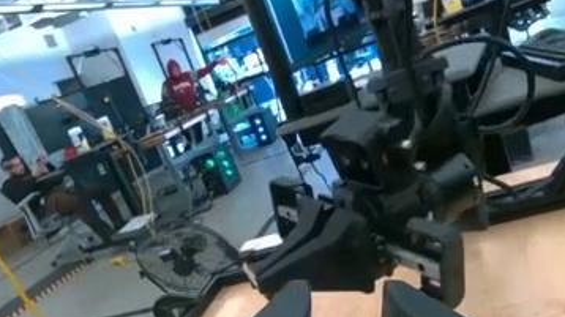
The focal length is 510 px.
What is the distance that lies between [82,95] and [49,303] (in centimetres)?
201.1

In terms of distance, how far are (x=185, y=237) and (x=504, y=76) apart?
1982 millimetres

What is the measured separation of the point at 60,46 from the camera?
5265mm

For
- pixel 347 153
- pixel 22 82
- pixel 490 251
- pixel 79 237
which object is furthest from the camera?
pixel 22 82

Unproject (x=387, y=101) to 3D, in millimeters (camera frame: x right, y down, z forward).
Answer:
(81, -43, 398)

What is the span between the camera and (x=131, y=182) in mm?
4626

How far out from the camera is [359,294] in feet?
2.075

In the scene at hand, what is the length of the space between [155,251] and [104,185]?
1899 mm

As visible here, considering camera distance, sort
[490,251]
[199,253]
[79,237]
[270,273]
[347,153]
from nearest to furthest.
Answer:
[270,273]
[347,153]
[490,251]
[199,253]
[79,237]

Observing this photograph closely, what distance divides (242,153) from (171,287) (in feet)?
8.391

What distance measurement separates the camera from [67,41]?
525.6 cm

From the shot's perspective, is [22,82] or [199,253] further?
[22,82]

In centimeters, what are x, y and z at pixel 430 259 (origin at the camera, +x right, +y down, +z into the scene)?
(8.9, 6.1, 30.4)

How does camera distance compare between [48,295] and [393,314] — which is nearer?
[393,314]

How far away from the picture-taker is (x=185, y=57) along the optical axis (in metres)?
5.365

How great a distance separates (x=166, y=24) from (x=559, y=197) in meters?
5.225

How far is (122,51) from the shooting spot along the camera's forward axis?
531.3cm

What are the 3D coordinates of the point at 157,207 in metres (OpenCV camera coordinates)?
(-1.141, 0.451, 4.654)

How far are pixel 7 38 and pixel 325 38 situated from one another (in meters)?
4.831

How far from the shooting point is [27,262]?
482.5 cm

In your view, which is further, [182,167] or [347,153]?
[182,167]

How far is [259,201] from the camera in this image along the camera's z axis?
4.183m

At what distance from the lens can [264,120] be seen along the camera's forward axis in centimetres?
532.4
